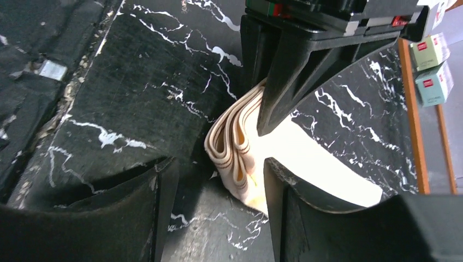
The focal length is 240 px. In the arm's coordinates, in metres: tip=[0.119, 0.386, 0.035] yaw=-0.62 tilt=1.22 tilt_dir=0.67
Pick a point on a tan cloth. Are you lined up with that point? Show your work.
Tan cloth: pixel (238, 150)
Going straight down, the gripper lands at: (213, 162)
Gap right in the image: about 0.012 m
Gap up in the image: about 0.007 m
Image right, in the arm's axes = (cos(yaw), sin(yaw)) = (cos(-0.62), sin(-0.62)) = (0.814, -0.581)
Image up, in the arm's axes = (-sin(yaw), cos(yaw)) = (0.581, 0.814)
Move = gap right * image right + gap up * image up = 0.012 * (0.814, -0.581) + 0.007 * (0.581, 0.814) = (0.014, -0.001) m
Target = tip + move = (0.119, 0.386) + (0.014, -0.001) = (0.133, 0.385) m
Length of the move = sqrt(0.014^2 + (-0.001)^2) = 0.014 m
Lined up (within 0.02 m)? 0.014 < 0.02, so yes
